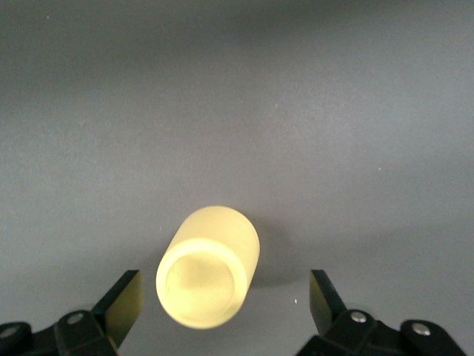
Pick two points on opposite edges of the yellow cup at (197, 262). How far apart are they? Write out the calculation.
Physical size ≈ 5.6 cm
Opposite edges: (166, 250), (249, 283)
Size in the image = √((249 − 166)² + (283 − 250)²) = 89 px
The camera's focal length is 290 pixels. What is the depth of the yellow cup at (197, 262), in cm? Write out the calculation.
Distance from the camera = focal length × physical size / size in the image = 290 × 5.6 / 89 = 18.2 cm
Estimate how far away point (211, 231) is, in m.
0.197
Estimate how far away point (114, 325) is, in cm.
12.0
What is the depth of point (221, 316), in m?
0.175
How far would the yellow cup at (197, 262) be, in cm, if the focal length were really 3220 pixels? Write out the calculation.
Distance from the camera = focal length × physical size / size in the image = 3220 × 5.6 / 89 = 202.6 cm
